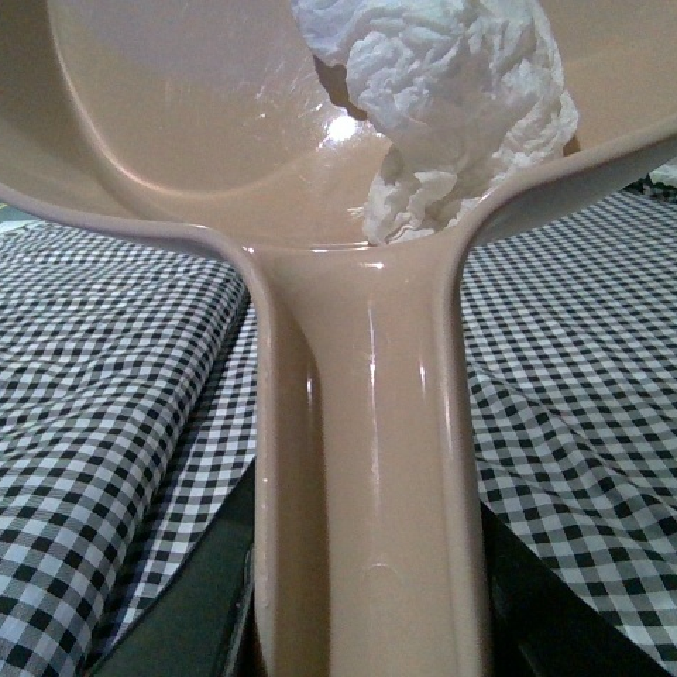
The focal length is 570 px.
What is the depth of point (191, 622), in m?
0.062
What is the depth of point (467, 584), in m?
0.069
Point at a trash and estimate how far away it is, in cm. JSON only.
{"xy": [452, 99], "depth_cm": 12.4}
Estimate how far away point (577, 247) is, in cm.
87.4
